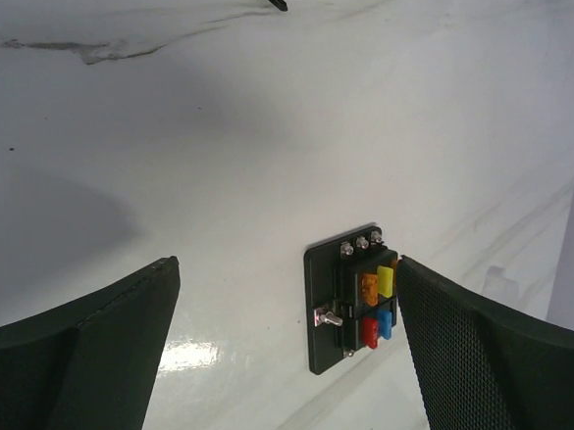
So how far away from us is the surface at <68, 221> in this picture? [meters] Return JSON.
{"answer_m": 0.141}
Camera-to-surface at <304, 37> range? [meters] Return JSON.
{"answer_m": 0.201}
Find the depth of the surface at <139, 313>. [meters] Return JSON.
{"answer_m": 0.113}
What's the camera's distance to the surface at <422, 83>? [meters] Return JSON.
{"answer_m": 0.278}
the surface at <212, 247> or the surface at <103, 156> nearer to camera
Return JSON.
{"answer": "surface at <103, 156>"}
